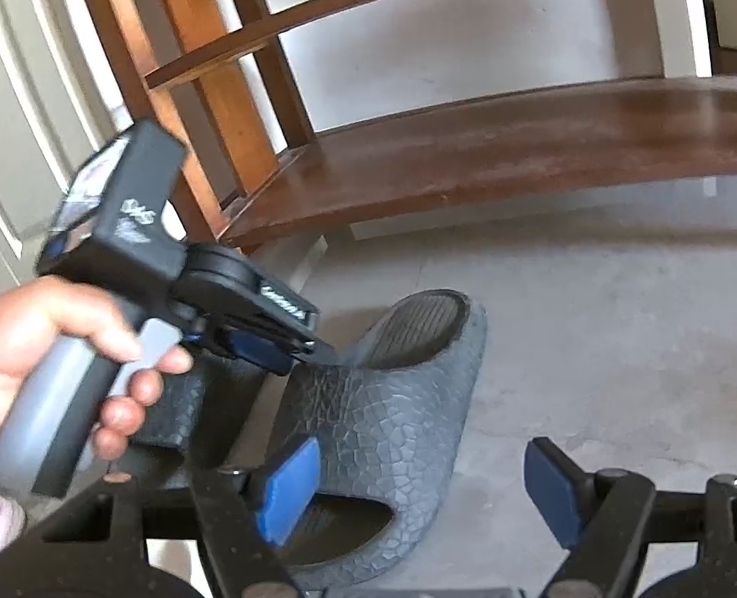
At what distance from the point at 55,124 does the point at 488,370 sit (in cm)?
54.9

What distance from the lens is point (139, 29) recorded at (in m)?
0.418

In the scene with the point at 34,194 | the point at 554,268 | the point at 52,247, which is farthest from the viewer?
the point at 34,194

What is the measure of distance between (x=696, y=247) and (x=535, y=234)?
0.163 m

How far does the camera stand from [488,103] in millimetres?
607

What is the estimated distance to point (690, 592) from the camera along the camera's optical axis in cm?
4.7

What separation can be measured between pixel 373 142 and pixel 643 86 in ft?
1.101

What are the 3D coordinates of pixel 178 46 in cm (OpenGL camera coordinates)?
(-21.7, 27.8, -49.8)

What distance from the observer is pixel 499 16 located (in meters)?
0.627

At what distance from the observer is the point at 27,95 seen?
1.625 feet

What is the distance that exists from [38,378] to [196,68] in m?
0.323

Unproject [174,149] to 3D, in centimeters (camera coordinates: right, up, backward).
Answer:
(-10.2, 7.7, -24.7)

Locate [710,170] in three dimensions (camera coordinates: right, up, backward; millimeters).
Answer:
(265, 106, -334)

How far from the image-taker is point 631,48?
1.937 feet

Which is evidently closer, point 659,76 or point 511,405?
point 511,405

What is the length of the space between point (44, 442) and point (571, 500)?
8.77 inches

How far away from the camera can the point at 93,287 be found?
229 mm

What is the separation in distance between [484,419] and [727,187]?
15.54 inches

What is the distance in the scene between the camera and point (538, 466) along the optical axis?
111 mm

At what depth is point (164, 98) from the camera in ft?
1.476

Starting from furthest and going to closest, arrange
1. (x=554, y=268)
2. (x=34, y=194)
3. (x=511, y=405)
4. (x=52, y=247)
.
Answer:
(x=34, y=194), (x=554, y=268), (x=511, y=405), (x=52, y=247)

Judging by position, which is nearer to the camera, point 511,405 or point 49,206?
point 511,405

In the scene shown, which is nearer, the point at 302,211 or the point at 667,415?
the point at 667,415
